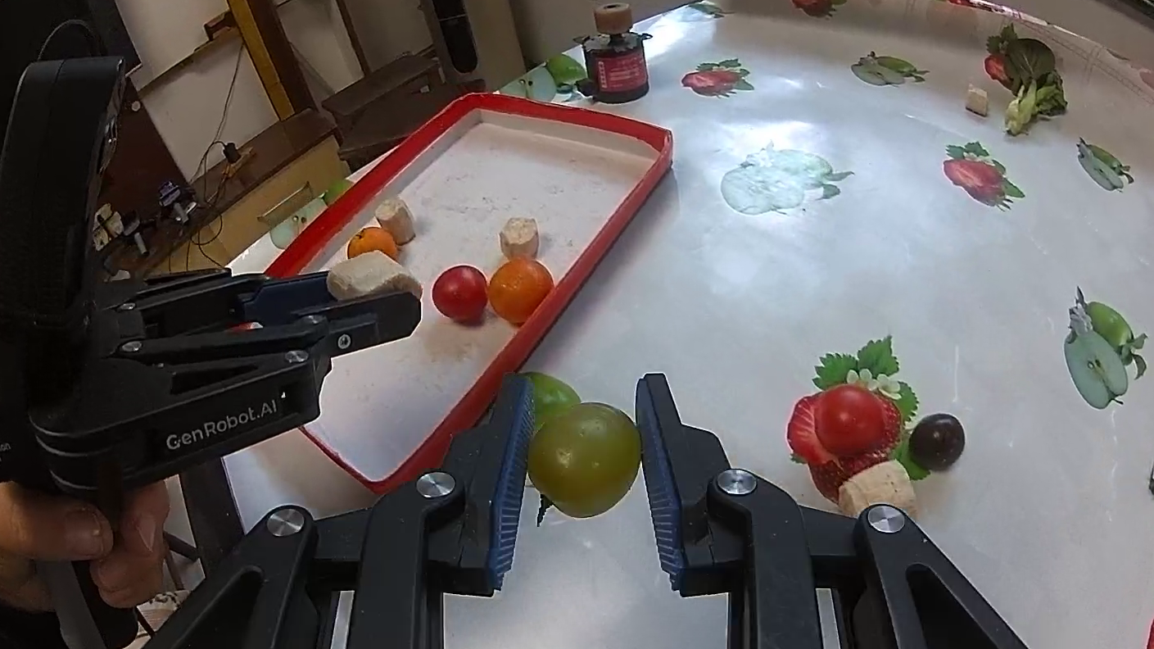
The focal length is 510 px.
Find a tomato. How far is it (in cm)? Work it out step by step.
Location: (460, 288)
Opposite edges: (459, 265), (459, 321)
Size in pixels = 321 − 265 = 56 px
Real size ≈ 3.2 cm
Depth = focal length × real size ÷ size in pixels = 510 × 3.2 ÷ 56 = 29.1 cm
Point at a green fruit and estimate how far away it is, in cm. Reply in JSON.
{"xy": [551, 395], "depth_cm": 25.1}
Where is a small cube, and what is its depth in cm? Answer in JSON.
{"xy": [519, 239], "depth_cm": 31.2}
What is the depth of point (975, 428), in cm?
18.3
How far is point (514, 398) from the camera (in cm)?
10.9
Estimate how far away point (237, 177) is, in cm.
158.4
